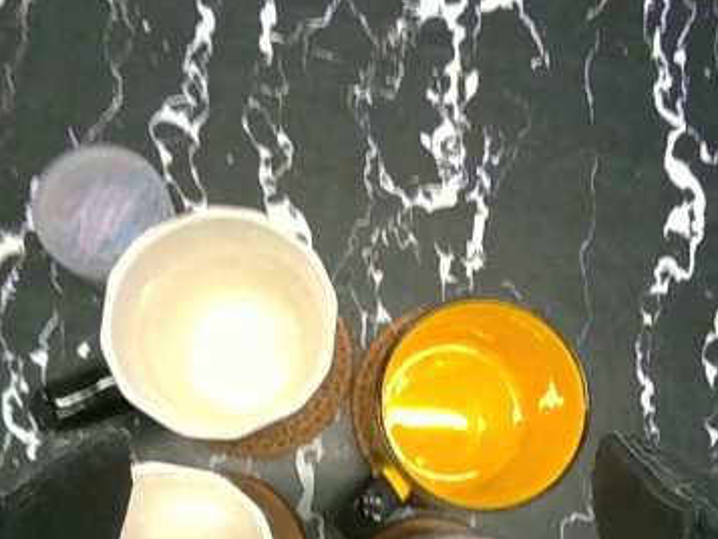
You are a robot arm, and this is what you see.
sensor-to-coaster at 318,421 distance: 39.1 centimetres
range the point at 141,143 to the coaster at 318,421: 17.1 centimetres
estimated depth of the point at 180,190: 42.2 centimetres
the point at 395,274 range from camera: 41.9 centimetres
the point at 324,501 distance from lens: 38.8 centimetres
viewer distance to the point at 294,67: 44.3 centimetres
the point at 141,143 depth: 42.7 centimetres
